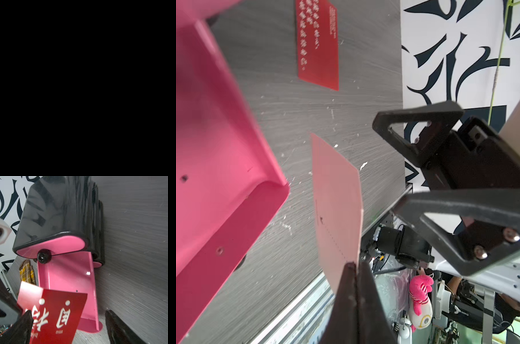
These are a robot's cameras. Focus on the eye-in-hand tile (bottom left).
Along the hand's up/down axis, how far is the black knob at pixel <43, 255> from the gripper's pointing line? (Unit: centimeters) Number only. Positive means up.
Answer:
+1.5
Say how far the tool tip is from the red postcard at pixel <58, 314>. (Unit: centimeters) Number only.
Answer:
4.0
Please check if the fingers are aligned to the pink drawer at pixel <69, 274> within 4.5 centimeters. (Y/N)
Answer:
N
What's the forward offset of the black knob at pixel <43, 255> from the fingertips along the tool axis? (Unit: centimeters) Number only.
Answer:
10.2
In the direction the gripper is pointing, how far off is the pink drawer at pixel <69, 274>? (Unit: centimeters) Number only.
Answer:
15.5
To get my fingers lined up with the black knob at pixel <43, 255>, which way and how far do I move sideways? (Unit: centimeters) Number only. Count right as positive.
Answer:
-5.6
